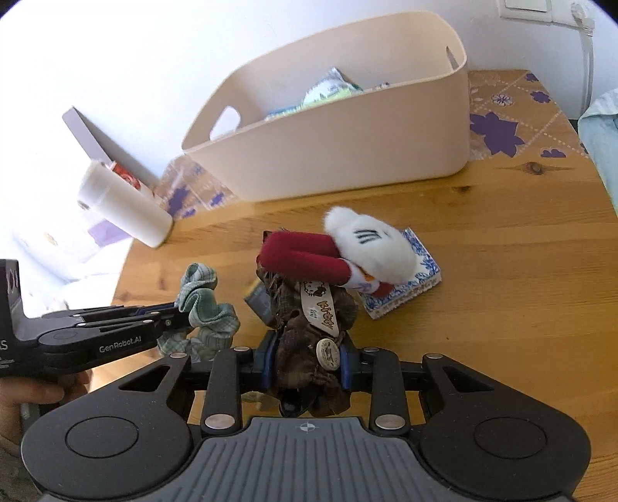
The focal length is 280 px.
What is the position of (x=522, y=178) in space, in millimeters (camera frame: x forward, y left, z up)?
(191, -192, 79)

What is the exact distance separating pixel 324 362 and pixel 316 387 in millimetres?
11

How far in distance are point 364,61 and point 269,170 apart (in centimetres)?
20.4

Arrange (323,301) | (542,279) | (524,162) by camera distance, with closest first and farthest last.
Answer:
1. (323,301)
2. (542,279)
3. (524,162)

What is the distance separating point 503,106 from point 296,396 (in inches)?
13.93

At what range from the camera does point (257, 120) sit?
37.3cm

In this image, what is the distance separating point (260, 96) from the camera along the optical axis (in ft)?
1.183

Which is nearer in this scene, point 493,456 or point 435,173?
point 493,456

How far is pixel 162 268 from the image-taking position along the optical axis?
15.52 inches

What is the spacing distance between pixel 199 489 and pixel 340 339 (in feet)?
0.280

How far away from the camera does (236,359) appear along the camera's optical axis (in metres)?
0.087

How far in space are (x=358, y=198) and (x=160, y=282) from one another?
30.0 centimetres

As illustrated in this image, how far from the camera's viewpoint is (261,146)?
23.4 centimetres

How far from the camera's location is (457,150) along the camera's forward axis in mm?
198

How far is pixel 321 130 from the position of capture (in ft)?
0.670

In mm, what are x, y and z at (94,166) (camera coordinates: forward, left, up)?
(297, 291, 141)

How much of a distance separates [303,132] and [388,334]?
0.168m

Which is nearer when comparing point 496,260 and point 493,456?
point 493,456

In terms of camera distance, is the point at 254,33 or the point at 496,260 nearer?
the point at 496,260

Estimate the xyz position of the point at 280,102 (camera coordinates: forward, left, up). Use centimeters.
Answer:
(36.5, 3.7, 24.0)

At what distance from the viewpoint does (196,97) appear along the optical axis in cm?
42.1

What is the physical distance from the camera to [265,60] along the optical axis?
12.42 inches

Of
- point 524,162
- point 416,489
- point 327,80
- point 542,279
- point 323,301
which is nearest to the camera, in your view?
point 416,489
